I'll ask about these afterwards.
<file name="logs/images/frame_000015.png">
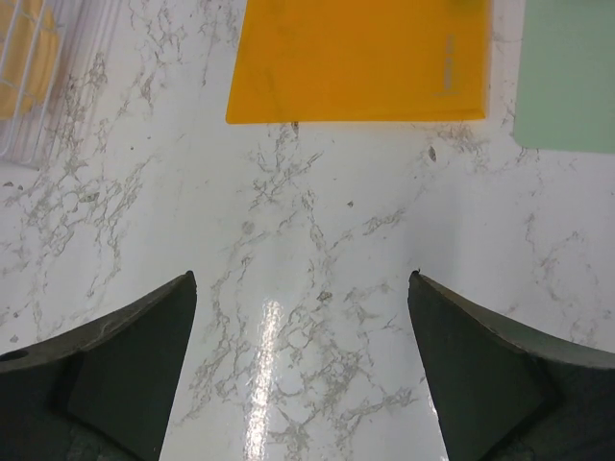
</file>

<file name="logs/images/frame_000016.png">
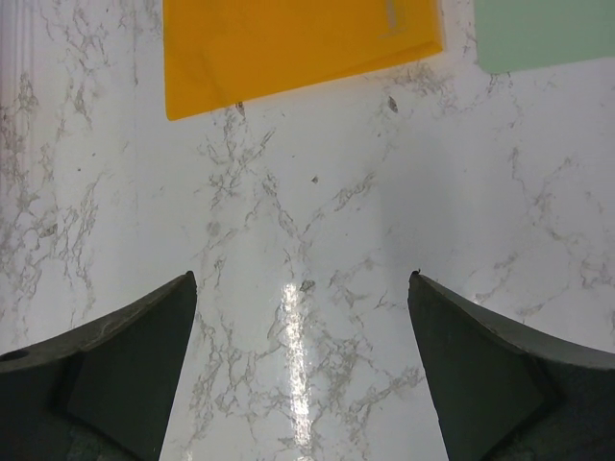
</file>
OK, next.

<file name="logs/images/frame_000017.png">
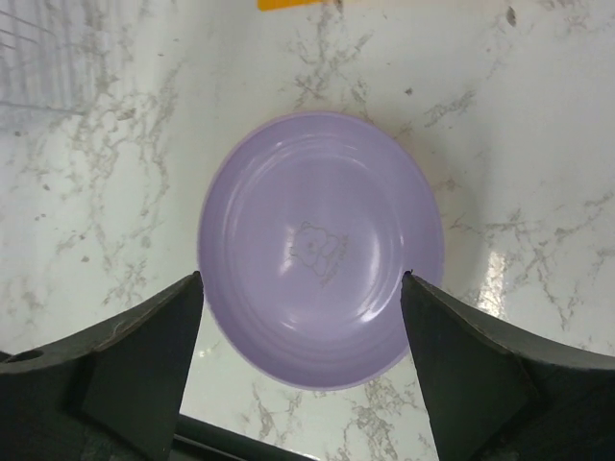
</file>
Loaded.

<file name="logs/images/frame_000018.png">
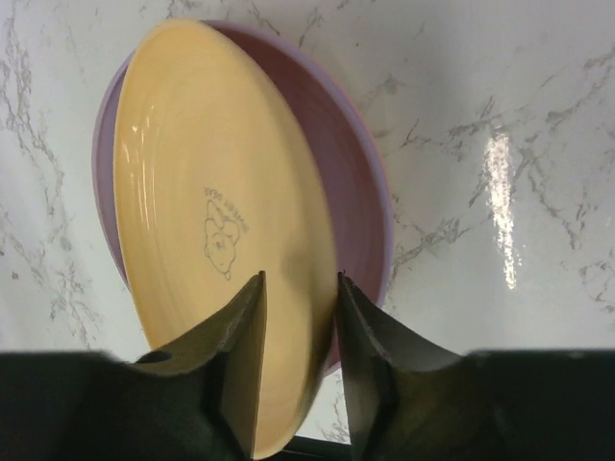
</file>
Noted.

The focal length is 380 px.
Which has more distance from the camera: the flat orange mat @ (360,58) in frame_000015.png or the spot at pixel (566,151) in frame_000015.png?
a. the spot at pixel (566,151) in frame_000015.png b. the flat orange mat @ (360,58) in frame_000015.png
b.
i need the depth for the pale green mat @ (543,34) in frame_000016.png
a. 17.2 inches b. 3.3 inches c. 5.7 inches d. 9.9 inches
d.
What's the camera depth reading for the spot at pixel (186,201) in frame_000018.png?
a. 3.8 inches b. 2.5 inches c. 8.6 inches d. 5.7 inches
c.
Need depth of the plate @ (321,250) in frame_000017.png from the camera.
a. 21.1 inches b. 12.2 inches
b.
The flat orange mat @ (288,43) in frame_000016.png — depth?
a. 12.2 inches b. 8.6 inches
a.
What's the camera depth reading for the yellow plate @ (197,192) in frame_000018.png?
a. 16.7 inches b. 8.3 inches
b.
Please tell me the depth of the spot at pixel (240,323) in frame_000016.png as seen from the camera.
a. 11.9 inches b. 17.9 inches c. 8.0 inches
a.
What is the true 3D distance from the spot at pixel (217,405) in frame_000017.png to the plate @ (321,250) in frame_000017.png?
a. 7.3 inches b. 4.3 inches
a.
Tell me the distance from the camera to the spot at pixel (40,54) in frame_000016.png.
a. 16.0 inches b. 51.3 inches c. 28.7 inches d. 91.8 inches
a.
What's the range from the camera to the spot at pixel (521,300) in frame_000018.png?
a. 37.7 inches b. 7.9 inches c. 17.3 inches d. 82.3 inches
b.
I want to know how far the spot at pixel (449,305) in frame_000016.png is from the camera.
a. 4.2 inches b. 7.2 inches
a.
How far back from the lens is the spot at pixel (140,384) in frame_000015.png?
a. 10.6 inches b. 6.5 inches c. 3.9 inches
c.
